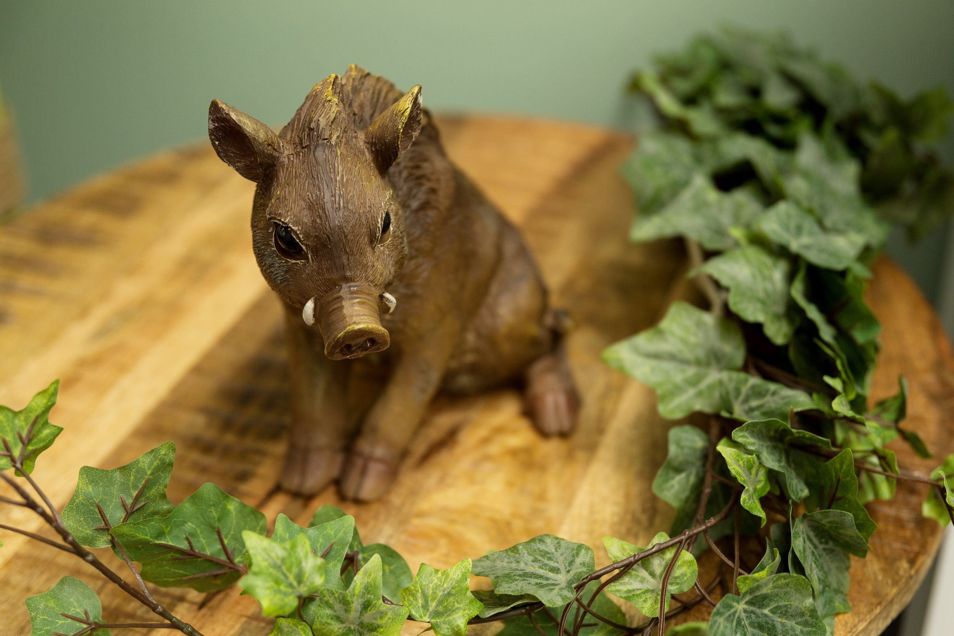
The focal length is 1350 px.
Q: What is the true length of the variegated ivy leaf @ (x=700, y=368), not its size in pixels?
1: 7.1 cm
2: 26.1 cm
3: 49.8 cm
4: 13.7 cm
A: 1
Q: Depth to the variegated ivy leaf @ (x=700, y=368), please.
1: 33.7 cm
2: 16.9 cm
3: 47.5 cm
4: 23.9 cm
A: 3
